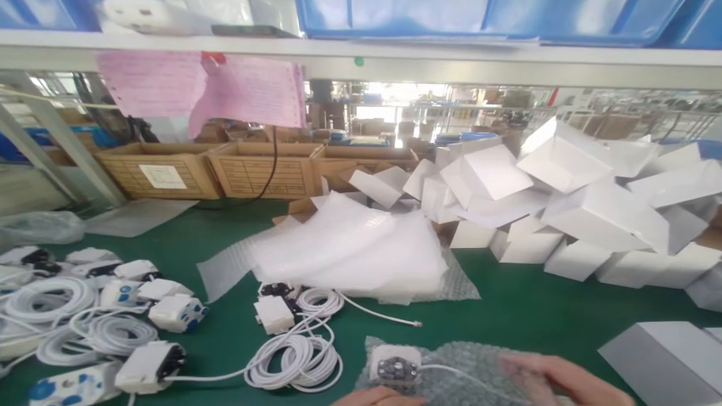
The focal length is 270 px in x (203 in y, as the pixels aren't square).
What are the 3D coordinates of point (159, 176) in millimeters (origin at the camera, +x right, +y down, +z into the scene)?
(-599, -94, 882)

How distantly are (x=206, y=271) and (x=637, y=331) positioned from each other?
698 millimetres

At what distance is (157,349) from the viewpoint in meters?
0.32

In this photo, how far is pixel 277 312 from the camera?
378mm

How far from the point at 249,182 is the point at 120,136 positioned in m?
0.85

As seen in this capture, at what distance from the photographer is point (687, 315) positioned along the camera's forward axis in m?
0.43

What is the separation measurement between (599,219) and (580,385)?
1.058ft

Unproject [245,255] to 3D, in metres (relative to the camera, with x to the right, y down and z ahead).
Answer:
(-0.214, 0.133, 0.499)

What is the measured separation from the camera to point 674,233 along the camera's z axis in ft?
1.49

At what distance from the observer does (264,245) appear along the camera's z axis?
515 mm

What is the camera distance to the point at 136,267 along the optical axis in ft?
1.55

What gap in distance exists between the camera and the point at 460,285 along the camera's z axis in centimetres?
47.7

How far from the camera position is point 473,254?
601 mm

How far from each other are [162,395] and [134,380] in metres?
0.06

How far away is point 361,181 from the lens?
70.7 cm

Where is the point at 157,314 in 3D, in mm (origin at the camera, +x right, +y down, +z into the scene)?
(-292, 213, 369)

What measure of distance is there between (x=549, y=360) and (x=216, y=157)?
39.38 inches
